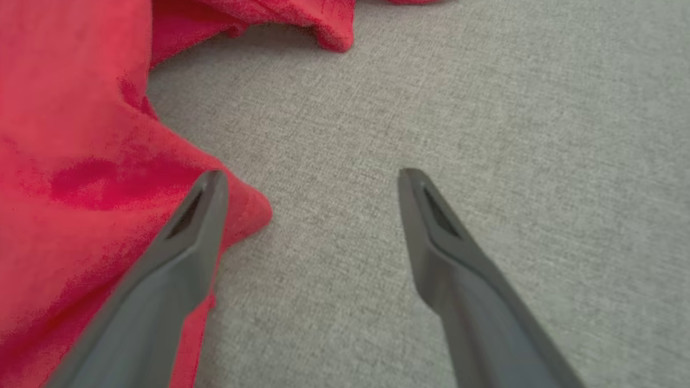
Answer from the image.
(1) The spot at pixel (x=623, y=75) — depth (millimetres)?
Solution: Approximately 196 millimetres
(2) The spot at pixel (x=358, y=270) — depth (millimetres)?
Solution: Approximately 138 millimetres
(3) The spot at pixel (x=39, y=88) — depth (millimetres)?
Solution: Approximately 109 millimetres
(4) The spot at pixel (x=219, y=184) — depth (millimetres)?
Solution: Approximately 99 millimetres
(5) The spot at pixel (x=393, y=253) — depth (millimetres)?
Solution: Approximately 142 millimetres
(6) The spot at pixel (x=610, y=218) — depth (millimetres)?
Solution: Approximately 153 millimetres
